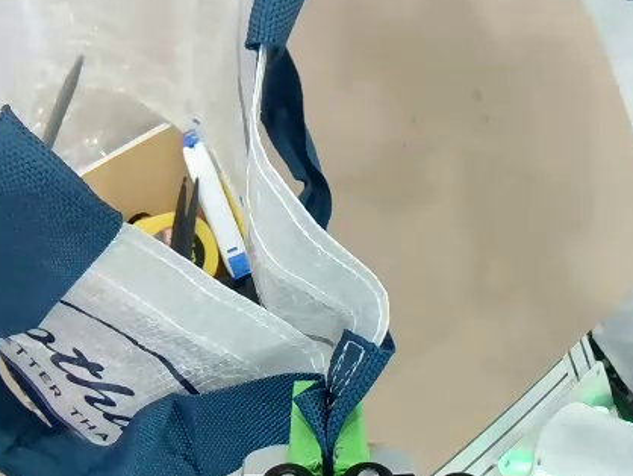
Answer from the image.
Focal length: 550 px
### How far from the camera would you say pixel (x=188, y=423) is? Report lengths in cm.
16.4 cm.

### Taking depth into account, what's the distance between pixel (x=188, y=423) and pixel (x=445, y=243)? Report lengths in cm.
36.9 cm.

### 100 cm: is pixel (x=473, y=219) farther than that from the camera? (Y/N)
N.

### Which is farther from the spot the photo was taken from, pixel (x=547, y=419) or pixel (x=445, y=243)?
Pixel (x=547, y=419).

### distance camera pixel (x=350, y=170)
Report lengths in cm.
45.5 cm.

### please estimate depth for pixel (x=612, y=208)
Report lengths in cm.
61.1 cm.

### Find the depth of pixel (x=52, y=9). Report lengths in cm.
35.2 cm.

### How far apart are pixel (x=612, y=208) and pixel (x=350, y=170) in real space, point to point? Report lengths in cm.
37.0 cm.

